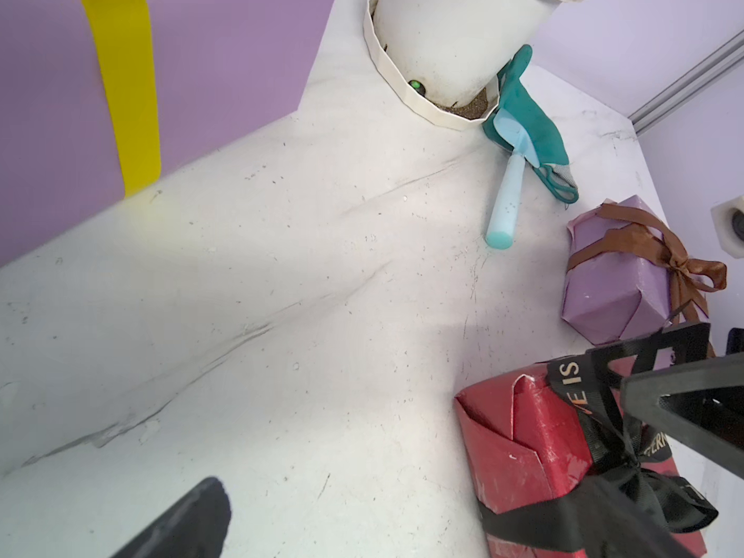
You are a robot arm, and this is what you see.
Suppose the image is mirrored so that its top and bottom trade places. Is the small lilac box at x=612, y=297 then on the left or right side?
A. right
B. left
Answer: A. right
Suppose the robot wants the small lilac box at x=612, y=297 dead centre in its view. Should it rotate the camera right or left?
A. right
B. left
Answer: A. right
